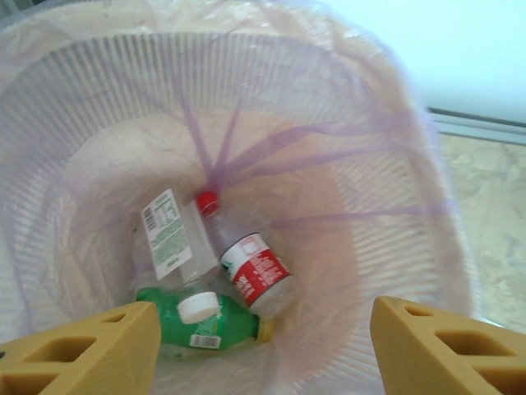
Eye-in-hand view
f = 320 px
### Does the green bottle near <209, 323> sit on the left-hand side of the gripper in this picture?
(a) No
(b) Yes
b

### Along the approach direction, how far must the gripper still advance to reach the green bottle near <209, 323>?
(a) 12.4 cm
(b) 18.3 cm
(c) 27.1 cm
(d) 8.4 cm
b

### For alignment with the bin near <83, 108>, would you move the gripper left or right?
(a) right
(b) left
b

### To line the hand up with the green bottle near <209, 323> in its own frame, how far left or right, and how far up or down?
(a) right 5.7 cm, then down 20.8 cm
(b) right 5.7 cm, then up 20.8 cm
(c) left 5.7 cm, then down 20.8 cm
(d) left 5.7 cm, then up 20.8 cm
c

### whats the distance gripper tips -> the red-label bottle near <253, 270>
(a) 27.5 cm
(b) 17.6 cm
a

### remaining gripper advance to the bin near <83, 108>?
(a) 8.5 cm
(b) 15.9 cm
b

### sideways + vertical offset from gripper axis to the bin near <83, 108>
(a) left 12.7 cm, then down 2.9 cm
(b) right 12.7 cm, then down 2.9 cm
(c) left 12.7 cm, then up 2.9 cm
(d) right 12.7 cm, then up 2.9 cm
c

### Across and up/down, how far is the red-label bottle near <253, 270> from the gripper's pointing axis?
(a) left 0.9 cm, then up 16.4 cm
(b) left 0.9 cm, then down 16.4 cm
b

